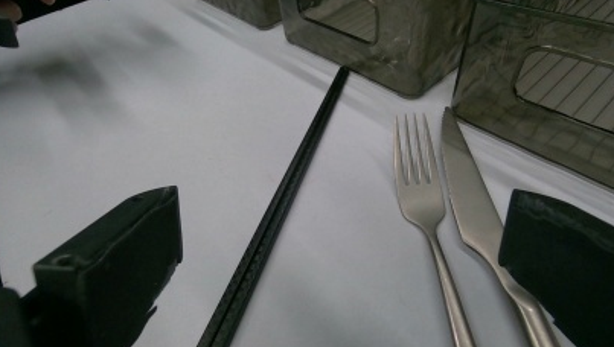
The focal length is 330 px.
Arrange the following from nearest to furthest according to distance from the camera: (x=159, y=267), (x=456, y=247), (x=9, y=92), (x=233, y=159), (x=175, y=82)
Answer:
(x=159, y=267) → (x=456, y=247) → (x=233, y=159) → (x=175, y=82) → (x=9, y=92)

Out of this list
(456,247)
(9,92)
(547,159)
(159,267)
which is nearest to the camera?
(159,267)

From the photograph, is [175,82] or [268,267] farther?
[175,82]

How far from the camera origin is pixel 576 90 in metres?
0.218

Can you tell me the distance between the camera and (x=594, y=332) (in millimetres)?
64

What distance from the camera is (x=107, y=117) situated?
274mm

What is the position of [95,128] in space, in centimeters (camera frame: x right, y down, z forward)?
(-17.2, -3.6, 26.7)

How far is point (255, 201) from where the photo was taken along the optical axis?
195 millimetres

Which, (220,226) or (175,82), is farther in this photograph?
(175,82)

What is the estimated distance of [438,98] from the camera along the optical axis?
23.1 cm

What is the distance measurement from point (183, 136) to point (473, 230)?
0.199 metres

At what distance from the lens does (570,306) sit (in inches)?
2.71

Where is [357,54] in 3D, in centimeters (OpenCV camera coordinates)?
(3.7, -8.9, 24.6)

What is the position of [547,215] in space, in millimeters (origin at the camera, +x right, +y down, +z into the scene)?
(54, 9, 74)

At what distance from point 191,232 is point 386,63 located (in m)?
0.168

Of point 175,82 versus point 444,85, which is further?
point 175,82

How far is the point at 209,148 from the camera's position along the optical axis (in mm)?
232

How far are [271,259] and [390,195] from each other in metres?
0.073

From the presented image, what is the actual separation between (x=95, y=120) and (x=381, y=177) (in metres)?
0.239

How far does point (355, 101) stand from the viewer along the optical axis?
0.242m

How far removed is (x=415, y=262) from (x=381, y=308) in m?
0.028

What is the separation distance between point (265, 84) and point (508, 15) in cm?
17.4

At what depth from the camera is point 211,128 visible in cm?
24.5
